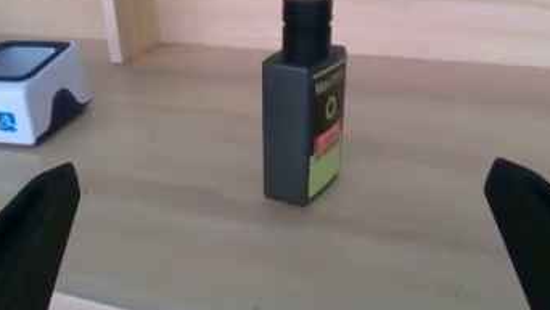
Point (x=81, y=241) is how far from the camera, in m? 0.338 metres.
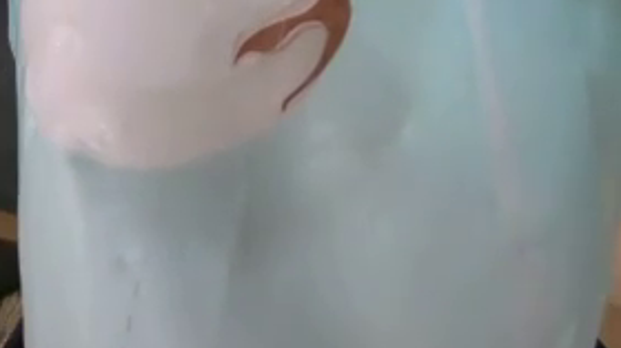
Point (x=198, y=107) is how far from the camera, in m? 0.062 metres.
